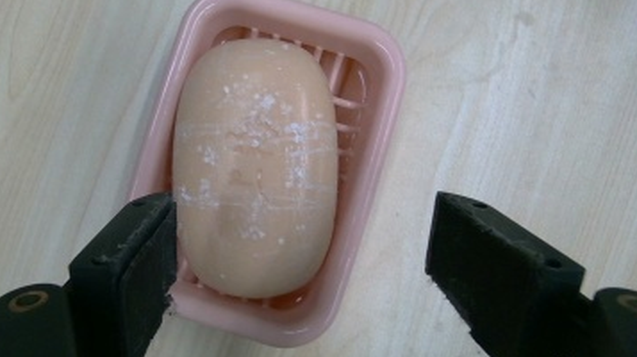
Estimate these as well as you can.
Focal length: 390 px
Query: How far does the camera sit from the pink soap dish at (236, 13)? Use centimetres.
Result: Roughly 15 centimetres
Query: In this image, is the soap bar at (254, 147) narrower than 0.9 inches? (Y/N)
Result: N
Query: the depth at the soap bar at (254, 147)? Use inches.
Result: Roughly 5 inches
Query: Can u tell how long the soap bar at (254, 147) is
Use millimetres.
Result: Roughly 89 millimetres
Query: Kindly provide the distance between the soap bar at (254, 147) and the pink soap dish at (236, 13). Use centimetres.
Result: Roughly 6 centimetres
